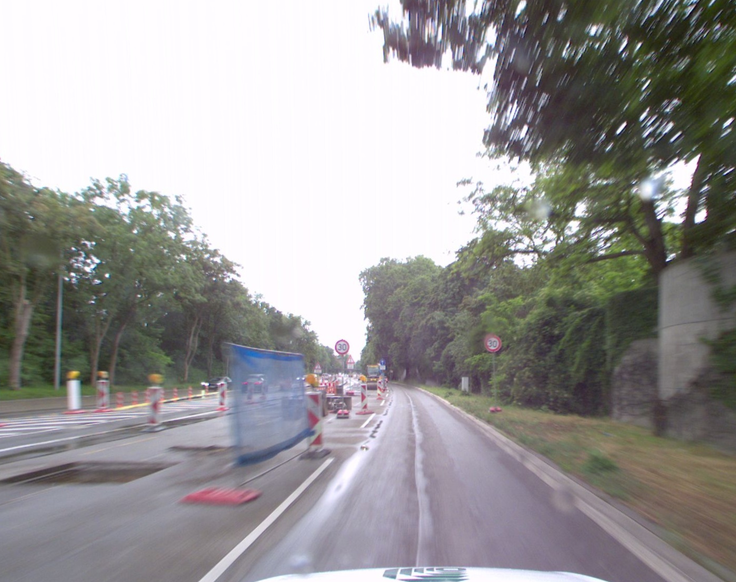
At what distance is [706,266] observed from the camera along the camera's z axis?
35.6 feet

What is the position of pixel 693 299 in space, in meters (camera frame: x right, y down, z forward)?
(7.47, 0.19, 11.11)

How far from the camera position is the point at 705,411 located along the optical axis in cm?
1035

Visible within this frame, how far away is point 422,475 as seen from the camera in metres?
7.36

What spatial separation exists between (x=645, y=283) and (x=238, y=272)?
49003mm

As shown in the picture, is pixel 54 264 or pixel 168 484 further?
pixel 54 264

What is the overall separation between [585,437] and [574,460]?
327cm

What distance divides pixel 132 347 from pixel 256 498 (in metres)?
44.0

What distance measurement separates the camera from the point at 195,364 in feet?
232

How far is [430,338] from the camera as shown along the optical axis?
68.3 m

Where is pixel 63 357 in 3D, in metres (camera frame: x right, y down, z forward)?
(-22.54, 5.24, 40.18)

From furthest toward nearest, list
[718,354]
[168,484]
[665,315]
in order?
[665,315], [718,354], [168,484]

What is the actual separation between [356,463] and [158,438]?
6.30 meters

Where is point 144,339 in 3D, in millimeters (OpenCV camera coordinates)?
(-19801, 4611, 47786)

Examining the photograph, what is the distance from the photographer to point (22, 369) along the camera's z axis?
3493 centimetres

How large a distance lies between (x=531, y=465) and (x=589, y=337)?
13.4m

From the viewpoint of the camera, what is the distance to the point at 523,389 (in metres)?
21.6

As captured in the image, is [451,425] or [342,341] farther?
[342,341]

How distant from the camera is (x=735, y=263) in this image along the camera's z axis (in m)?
10.3

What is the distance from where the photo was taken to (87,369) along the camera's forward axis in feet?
139

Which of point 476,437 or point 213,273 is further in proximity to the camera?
point 213,273

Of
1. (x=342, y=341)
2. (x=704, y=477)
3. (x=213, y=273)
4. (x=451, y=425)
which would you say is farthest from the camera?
(x=213, y=273)

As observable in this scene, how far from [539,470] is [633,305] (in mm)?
10292
